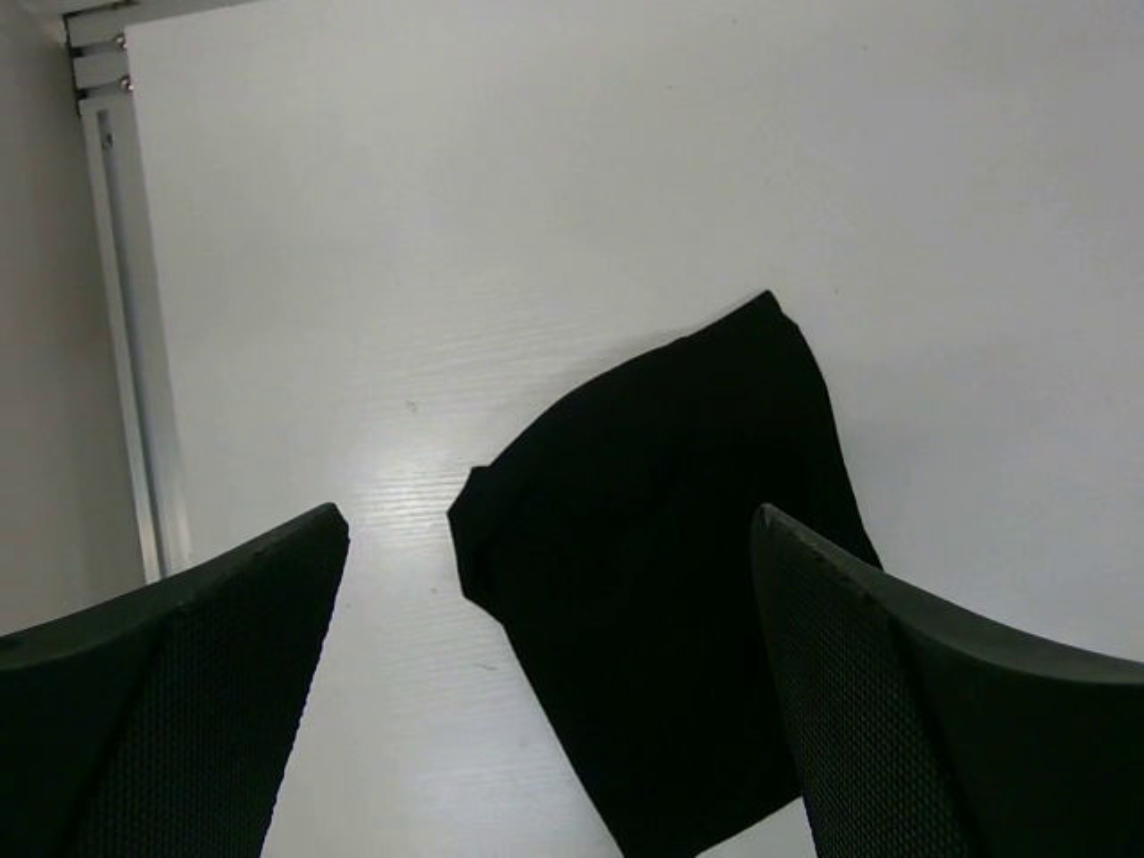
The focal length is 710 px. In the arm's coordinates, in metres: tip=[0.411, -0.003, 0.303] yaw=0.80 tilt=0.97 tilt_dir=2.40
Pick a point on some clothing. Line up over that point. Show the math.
Clothing: pixel (601, 537)
Going straight down, the gripper lands at: (580, 502)
Gap right in the image ≈ 0.012 m
Gap up in the image ≈ -0.020 m
Image right, in the arm's axes = (cos(yaw), sin(yaw)) = (cos(0.80), sin(0.80)) = (0.697, 0.717)
Image up, in the arm's axes = (-sin(yaw), cos(yaw)) = (-0.717, 0.697)
Move = gap right × image right + gap up × image up = 0.012 × (0.697, 0.717) + (-0.020) × (-0.717, 0.697) = (0.023, -0.005) m
Goal = tip + move = (0.411, -0.003) + (0.023, -0.005) = (0.434, -0.008) m
Length of the move = √(0.023² + (-0.005)²) = 0.024 m
Lined up to begin with (within 0.02 m)? 0.024 ≥ 0.02, so no
